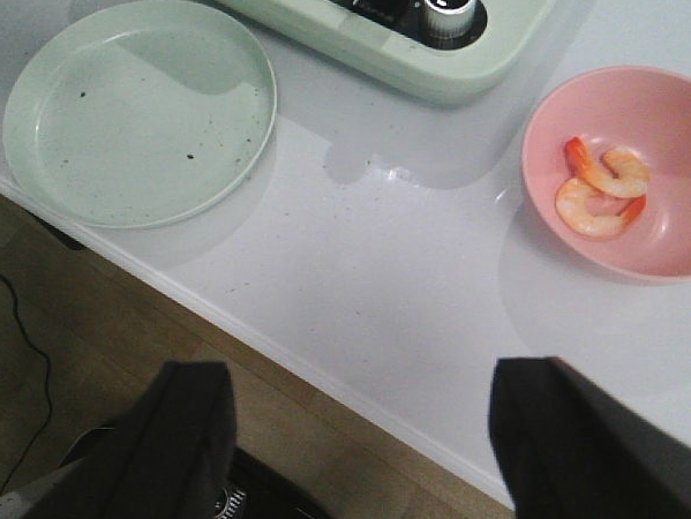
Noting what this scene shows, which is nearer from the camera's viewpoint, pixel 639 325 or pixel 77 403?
pixel 639 325

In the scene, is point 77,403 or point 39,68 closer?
point 39,68

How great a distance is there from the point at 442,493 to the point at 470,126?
837 millimetres

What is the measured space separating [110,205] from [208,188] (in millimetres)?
65

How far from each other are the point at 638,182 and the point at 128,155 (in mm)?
332

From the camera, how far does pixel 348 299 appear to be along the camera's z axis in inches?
13.90

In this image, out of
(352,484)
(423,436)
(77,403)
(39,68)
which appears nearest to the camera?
(423,436)

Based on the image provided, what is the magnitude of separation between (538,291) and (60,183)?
1.050 feet

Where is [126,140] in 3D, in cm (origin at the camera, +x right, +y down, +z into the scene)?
(-15.2, -8.3, 39.6)

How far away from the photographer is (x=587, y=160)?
0.35 metres

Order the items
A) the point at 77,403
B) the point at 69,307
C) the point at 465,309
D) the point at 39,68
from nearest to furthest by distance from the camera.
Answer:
1. the point at 465,309
2. the point at 39,68
3. the point at 77,403
4. the point at 69,307

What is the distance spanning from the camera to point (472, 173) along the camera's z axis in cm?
38.2

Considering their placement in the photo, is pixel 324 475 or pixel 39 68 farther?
pixel 324 475

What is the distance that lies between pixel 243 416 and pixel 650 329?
0.89 meters

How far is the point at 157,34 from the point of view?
42.8cm

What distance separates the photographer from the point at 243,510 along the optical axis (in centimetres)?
93.5

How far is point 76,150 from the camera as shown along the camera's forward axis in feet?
1.29

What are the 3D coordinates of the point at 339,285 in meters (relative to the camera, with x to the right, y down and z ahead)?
(-0.004, 0.016, 0.356)

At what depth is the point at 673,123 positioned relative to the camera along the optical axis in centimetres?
34.6

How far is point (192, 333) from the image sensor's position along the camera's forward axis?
3.887 ft

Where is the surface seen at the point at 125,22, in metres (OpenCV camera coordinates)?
(-0.164, -0.177, 0.425)

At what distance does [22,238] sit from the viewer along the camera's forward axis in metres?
1.28

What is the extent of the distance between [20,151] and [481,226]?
31.2cm
